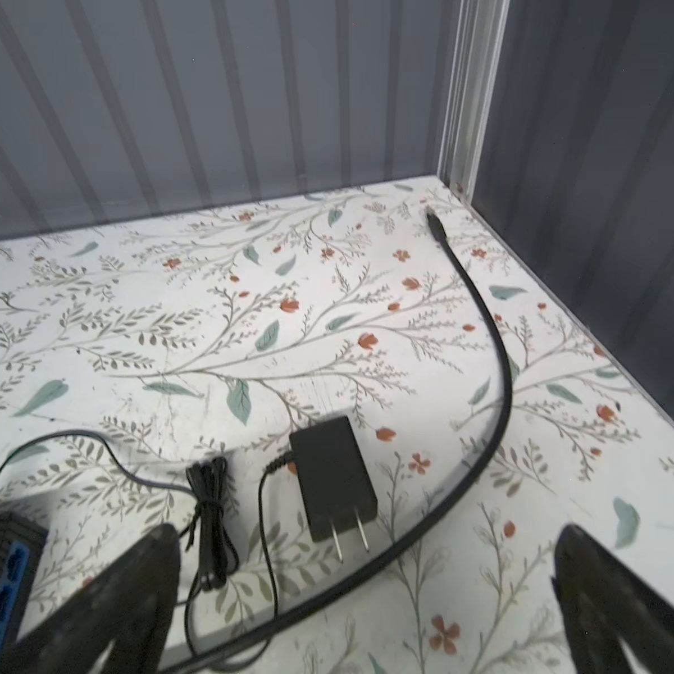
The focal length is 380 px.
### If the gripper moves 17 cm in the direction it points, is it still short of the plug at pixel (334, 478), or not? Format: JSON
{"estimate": false}

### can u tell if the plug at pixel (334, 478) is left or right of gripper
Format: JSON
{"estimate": "left"}

